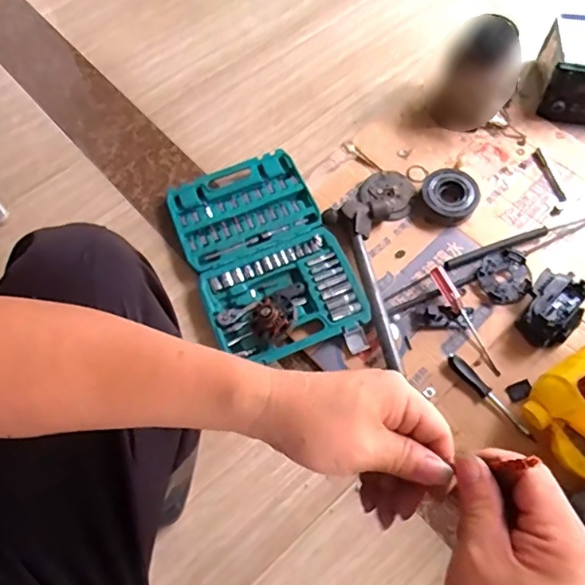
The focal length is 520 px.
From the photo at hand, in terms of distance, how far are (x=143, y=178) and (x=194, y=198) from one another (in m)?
0.130

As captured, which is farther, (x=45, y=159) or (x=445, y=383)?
(x=45, y=159)

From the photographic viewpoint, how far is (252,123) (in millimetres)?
1108

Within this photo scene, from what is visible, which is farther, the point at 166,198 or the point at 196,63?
the point at 196,63

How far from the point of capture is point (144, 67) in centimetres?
118.5

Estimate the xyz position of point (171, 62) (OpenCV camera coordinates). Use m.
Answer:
(-0.275, -0.524, 1.189)

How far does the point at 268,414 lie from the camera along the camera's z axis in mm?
305

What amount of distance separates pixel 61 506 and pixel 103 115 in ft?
3.078

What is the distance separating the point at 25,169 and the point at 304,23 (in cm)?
73.7

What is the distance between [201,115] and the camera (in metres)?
1.117

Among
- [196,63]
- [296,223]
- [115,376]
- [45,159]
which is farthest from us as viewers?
[196,63]

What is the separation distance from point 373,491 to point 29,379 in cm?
22.8

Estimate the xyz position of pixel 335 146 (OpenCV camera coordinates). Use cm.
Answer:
(8.9, -30.1, 107.3)

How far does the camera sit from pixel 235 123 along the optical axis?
1109mm

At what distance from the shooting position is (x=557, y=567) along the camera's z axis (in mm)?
254

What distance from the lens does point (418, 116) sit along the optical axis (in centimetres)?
109.4

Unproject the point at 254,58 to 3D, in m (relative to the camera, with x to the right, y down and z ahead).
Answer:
(-0.087, -0.537, 1.197)

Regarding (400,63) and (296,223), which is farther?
(400,63)

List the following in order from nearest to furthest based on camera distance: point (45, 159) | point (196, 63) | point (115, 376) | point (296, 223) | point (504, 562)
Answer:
1. point (504, 562)
2. point (115, 376)
3. point (296, 223)
4. point (45, 159)
5. point (196, 63)

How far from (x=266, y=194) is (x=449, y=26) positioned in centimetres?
67.4

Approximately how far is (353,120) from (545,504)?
0.968 meters

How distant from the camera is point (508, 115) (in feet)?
3.654

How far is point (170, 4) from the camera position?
4.211 feet
